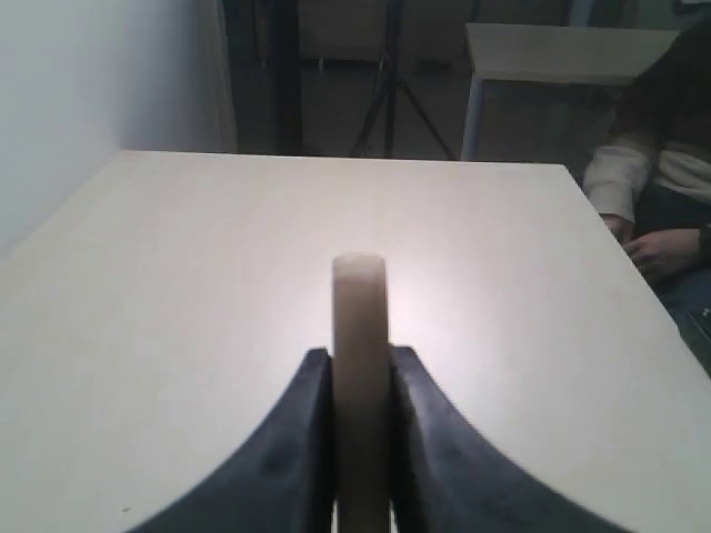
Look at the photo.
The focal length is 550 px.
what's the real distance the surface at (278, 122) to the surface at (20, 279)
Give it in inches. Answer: They're about 61.6 in apart.
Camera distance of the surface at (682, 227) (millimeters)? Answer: About 1040 mm.
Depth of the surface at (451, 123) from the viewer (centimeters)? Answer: The depth is 301.0 cm.
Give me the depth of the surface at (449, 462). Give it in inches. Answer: Close to 2.9 in.
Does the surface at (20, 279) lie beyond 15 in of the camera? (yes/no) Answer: yes
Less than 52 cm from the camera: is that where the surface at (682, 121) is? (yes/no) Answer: no
